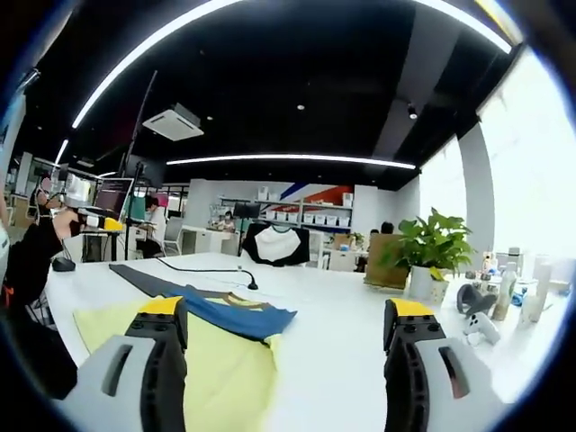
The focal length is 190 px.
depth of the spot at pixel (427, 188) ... 316.0 centimeters
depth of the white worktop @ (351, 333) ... 34.8 centimeters
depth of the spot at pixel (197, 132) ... 300.9 centimeters
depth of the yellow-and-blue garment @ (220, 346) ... 25.3 centimeters
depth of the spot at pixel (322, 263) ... 235.4 centimeters
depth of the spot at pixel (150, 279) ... 47.5 centimeters
